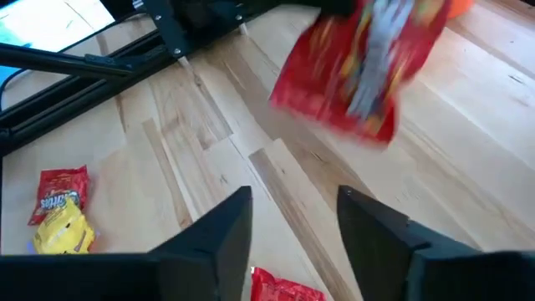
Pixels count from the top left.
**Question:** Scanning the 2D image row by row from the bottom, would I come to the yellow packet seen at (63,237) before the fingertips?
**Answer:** yes

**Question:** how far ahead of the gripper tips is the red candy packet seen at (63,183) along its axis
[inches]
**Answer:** 8.1

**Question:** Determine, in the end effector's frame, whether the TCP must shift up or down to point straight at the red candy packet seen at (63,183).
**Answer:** down

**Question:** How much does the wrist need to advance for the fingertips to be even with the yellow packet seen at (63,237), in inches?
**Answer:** 6.0

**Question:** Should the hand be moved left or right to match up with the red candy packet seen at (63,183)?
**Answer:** left

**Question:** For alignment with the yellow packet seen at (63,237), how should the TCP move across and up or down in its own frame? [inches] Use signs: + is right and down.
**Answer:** -9.7, 5.5

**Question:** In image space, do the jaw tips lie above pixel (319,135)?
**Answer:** no

